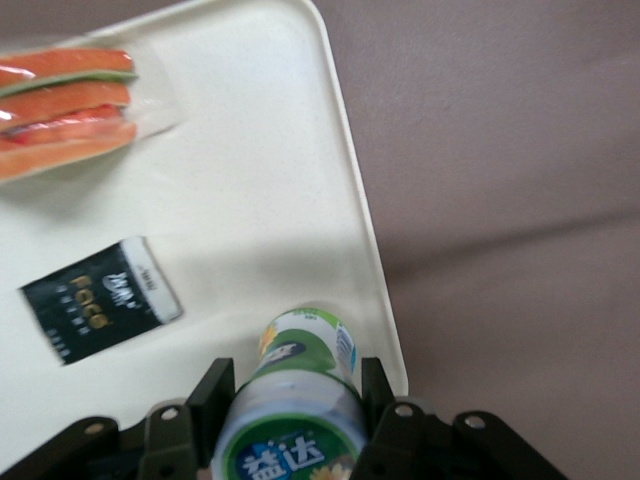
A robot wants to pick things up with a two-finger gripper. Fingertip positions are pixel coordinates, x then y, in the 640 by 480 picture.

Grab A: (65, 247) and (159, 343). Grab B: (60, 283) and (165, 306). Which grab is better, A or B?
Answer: A

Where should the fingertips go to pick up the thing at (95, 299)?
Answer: [[82, 240], [141, 348]]

